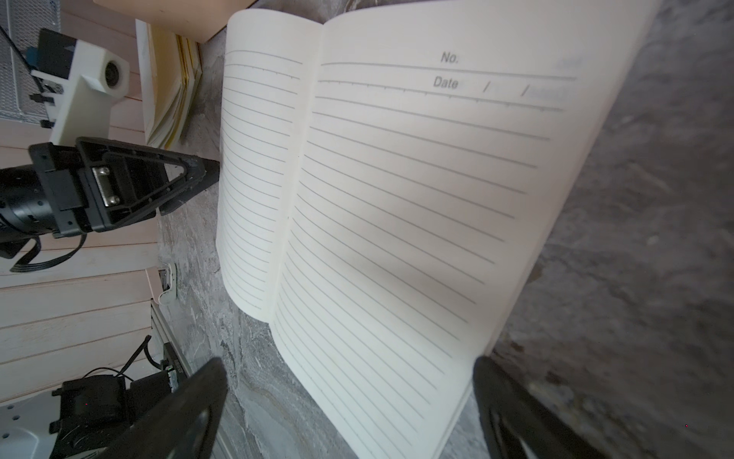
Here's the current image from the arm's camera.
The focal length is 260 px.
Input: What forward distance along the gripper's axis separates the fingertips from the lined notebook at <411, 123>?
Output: Moving straight along its axis, the tool tip reaches the level of the lined notebook at <411, 123> after 5.9 cm.
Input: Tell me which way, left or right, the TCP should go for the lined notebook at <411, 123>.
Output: In this image, the lined notebook at <411, 123> sits on the gripper's right.
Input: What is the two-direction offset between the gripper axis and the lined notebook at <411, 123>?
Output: The alignment correction needed for the lined notebook at <411, 123> in the gripper frame is 2.5 cm right and 7.5 cm up.
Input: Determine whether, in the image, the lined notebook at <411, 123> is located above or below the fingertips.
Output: The lined notebook at <411, 123> appears above the fingertips in the image.
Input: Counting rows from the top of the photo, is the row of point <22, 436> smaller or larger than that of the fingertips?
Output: The row number is larger for point <22, 436>.
